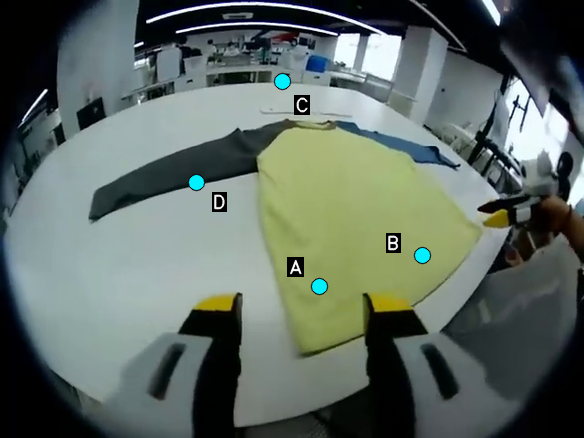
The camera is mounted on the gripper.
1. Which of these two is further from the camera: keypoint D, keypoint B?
keypoint D
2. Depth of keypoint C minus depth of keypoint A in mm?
1840
